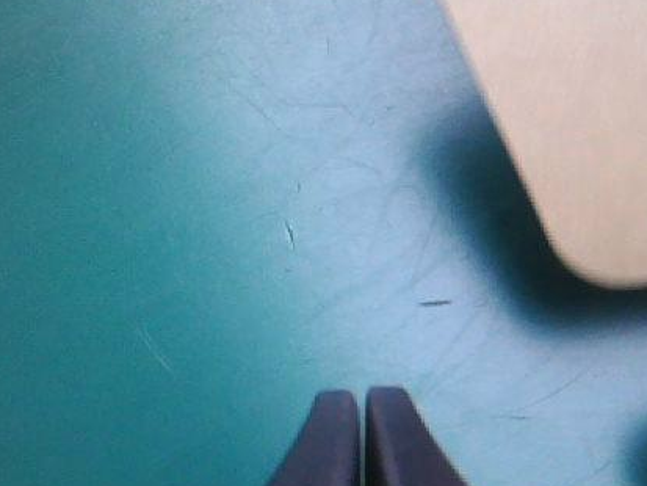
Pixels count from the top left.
Estimate the distance from the camera to pixel column 60, row 146. Measure in cm.
=> around 25.7 centimeters
If I'm looking through this camera, how far away is pixel column 462, row 196? Measure in cm.
=> around 23.9 centimeters
What is the range offset of pixel column 387, row 13 behind pixel column 580, row 485? Measure in cm.
=> around 4.7 centimeters
What's the z-distance of pixel column 506, row 456 from the camera? Measure in cm.
=> around 21.7 centimeters
Say the depth of pixel column 422, row 134. Measure in cm.
=> around 24.6 centimeters
What's the depth to pixel column 231, row 370? Measure in cm.
=> around 23.1 centimeters
Roughly how far is pixel column 580, row 485 from pixel column 506, row 456 in the actual scene? Measure in cm.
=> around 2.1 centimeters
